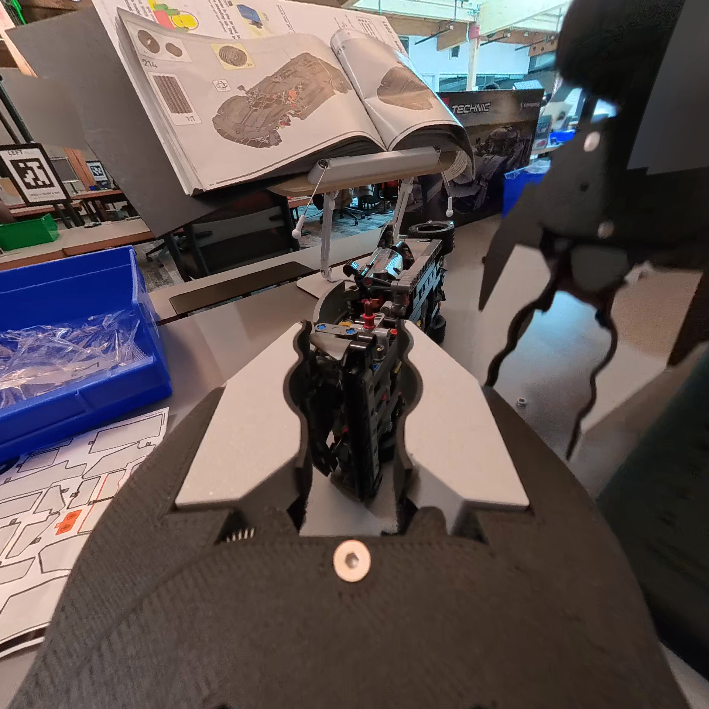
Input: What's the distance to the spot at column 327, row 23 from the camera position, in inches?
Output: about 17.7 in
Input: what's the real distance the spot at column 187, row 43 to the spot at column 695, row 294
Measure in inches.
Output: about 20.2 in
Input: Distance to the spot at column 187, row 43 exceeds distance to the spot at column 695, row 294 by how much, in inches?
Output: about 8.4 in
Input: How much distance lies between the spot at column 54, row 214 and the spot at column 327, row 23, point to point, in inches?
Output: about 124.4 in
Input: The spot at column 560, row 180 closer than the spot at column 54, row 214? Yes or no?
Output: yes
